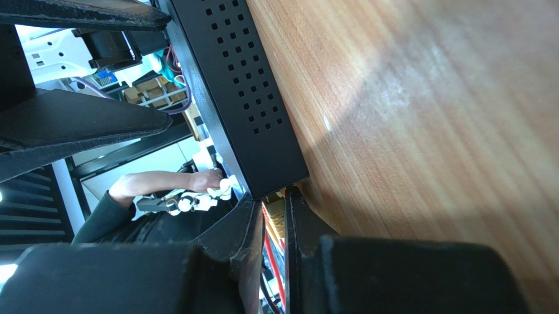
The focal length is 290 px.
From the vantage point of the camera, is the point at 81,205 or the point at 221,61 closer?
the point at 221,61

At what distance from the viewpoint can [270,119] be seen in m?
0.11

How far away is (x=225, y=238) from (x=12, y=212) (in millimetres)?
3893

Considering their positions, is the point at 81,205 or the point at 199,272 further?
the point at 81,205

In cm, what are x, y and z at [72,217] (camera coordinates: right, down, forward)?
(-264.4, 77.6, 362.9)

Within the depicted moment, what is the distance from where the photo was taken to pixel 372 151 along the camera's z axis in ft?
0.22

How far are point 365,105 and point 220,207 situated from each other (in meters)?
1.05

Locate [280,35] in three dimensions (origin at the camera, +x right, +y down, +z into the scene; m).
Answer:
(0.000, -0.037, 0.089)

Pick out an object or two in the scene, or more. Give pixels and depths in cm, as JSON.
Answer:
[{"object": "switch", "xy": [237, 98], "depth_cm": 10.8}]

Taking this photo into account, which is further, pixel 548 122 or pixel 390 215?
pixel 390 215

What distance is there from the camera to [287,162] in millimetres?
117

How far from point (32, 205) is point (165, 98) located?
115.57 inches

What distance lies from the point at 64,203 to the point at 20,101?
14.511 feet

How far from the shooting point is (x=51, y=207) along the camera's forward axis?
3.42 metres

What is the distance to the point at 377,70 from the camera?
0.05 meters

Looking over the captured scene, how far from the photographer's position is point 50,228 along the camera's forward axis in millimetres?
3268

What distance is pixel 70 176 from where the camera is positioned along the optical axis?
378.7cm

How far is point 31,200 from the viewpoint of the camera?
315.9 cm
